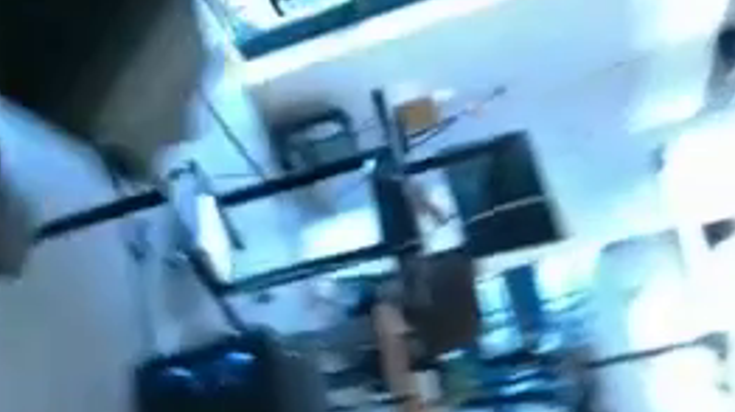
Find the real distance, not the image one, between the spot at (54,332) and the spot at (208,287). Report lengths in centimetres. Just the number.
118.9

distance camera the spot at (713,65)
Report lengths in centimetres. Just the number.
484.9

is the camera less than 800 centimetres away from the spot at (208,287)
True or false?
true

